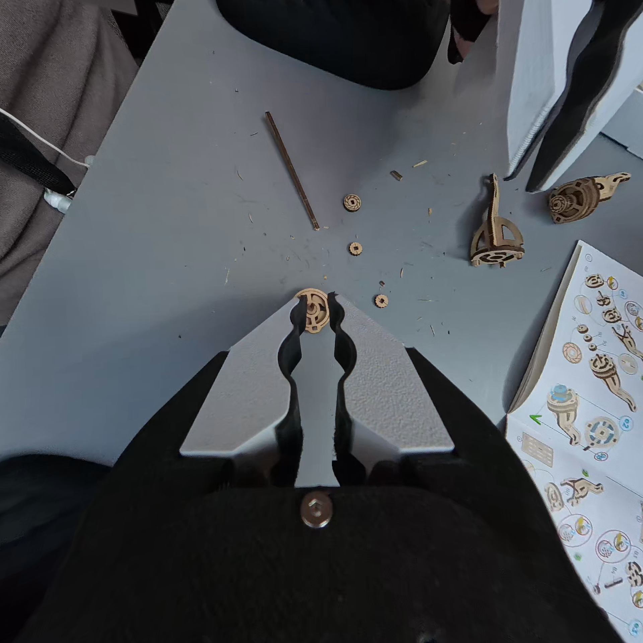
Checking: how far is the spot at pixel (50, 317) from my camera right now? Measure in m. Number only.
0.172
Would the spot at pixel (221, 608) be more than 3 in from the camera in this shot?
no
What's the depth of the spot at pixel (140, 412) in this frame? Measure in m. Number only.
0.169
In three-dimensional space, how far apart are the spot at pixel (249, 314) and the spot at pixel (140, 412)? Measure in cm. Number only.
9.0
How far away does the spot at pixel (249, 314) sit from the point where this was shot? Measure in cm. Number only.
18.5
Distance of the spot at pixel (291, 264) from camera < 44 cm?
yes
